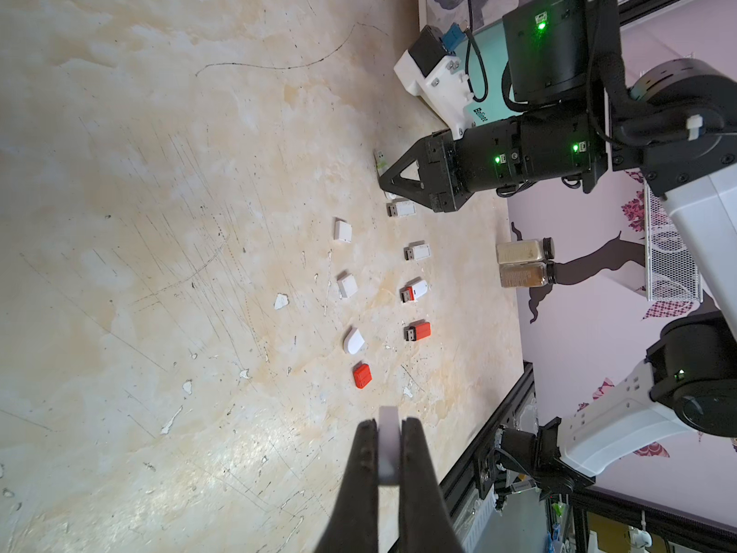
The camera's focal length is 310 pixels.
The scene depth at the small white cover seen at (x=389, y=450) is 82 mm.
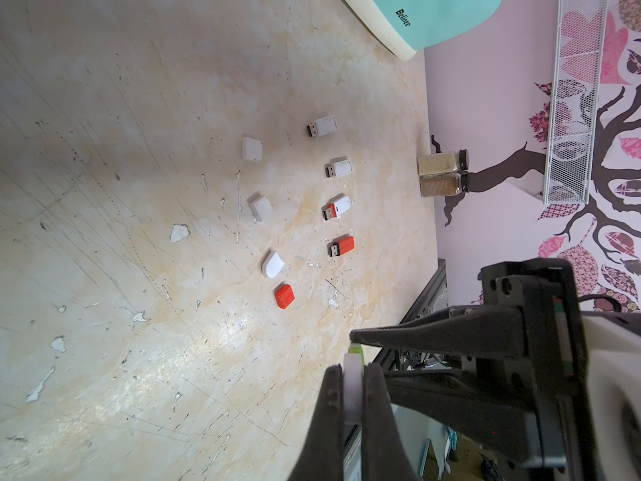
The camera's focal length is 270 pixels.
The scene depth at the white usb drive cover seen at (x=351, y=387) is 82 mm.
